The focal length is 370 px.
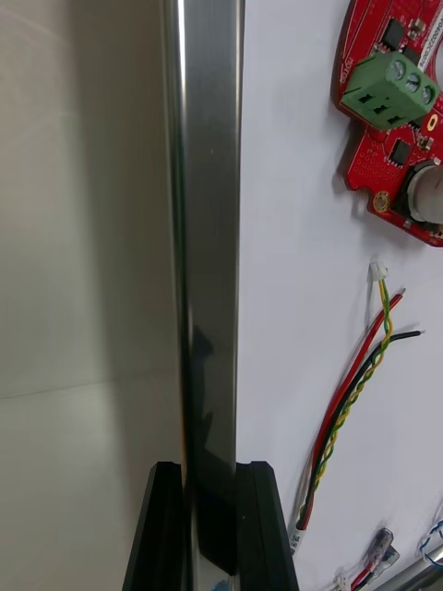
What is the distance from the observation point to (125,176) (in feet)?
0.31

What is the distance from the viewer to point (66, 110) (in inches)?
3.33

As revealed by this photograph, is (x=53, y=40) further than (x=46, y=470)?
No

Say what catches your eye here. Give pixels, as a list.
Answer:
- loaded metal tray [208, 230]

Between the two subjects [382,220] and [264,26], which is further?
[382,220]

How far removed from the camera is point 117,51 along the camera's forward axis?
3.35 inches

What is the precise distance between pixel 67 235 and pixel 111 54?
0.146 ft

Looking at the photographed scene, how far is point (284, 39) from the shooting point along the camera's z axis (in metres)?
0.10

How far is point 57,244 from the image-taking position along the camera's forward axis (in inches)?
3.68

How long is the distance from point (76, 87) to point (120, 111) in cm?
1.1

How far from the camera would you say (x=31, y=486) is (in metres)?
0.11

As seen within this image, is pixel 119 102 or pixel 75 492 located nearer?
pixel 119 102

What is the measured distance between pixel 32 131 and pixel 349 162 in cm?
9.6

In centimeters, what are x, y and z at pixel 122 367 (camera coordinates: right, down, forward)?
(-2.8, 2.2, 11.3)

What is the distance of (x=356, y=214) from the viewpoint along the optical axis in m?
0.13

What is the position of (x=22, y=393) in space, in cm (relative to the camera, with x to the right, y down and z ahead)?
(-5.4, 2.8, 10.3)

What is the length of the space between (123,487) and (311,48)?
154mm

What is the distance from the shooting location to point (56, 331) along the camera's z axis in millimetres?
101
